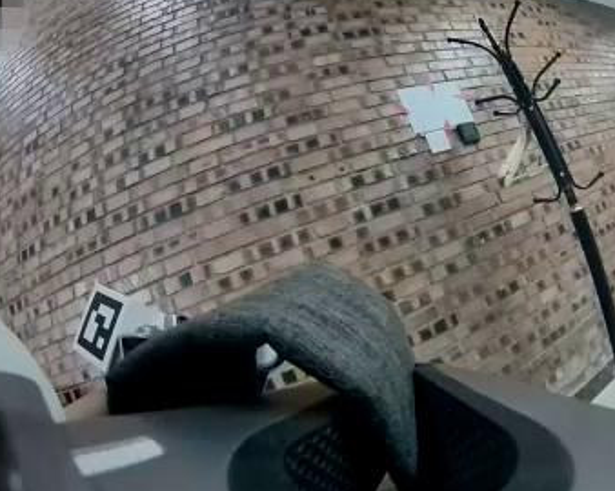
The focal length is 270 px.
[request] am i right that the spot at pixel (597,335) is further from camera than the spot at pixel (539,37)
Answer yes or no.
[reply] No.
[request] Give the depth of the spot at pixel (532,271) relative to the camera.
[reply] About 87.0 centimetres.
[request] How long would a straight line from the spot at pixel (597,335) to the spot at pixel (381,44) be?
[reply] About 176.4 centimetres.
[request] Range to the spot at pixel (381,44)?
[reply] About 103.0 centimetres.
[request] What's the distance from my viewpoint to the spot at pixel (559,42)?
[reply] About 95.6 centimetres.
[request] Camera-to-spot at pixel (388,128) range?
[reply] About 98.4 centimetres.
